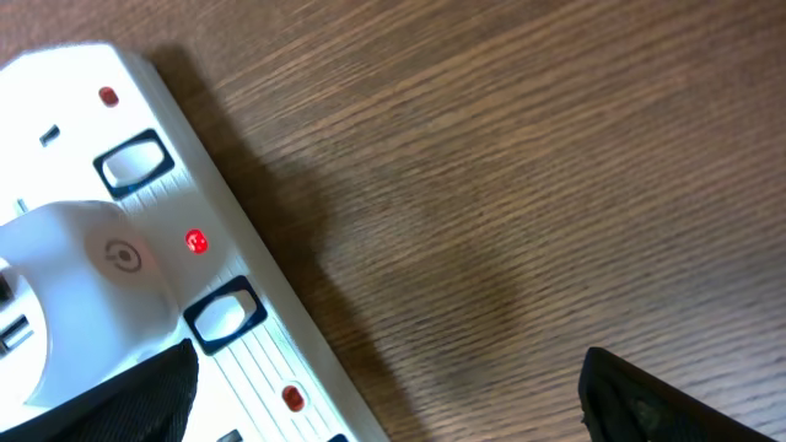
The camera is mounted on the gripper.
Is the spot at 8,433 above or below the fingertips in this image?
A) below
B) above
A) below
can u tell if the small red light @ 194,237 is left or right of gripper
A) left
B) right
A) left
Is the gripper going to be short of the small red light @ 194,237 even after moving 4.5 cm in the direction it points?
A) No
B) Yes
A) No
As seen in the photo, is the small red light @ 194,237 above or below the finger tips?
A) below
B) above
B) above
